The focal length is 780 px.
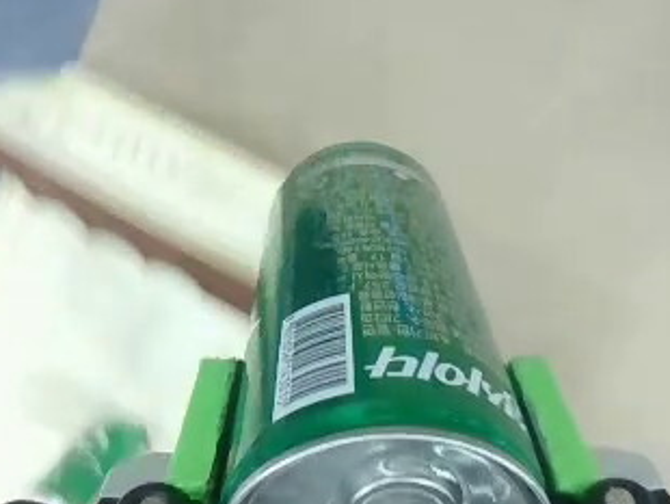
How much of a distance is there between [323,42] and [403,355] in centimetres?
37.9

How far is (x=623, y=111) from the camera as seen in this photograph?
0.452 meters

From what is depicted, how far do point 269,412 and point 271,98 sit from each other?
0.385 m

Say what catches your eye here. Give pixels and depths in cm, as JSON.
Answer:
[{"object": "green can", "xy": [364, 273], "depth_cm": 13.9}]

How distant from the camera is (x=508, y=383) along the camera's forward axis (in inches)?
5.01

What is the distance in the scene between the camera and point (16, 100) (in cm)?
37.6

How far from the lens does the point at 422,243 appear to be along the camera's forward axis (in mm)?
154

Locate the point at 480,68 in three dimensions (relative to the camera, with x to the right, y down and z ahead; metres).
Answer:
(0.088, -0.110, 0.458)

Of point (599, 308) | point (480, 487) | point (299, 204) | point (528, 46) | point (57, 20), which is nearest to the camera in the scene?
point (480, 487)

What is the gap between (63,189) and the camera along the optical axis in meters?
0.295

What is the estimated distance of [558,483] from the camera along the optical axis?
109 millimetres

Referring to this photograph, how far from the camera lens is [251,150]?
19.19 inches

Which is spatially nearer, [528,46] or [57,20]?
[528,46]

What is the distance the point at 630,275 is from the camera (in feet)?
1.562

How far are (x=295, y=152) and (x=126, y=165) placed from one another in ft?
0.435

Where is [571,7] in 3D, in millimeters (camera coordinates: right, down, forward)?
(143, -145, 441)

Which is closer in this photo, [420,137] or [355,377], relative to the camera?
[355,377]

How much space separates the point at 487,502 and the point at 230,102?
405 mm
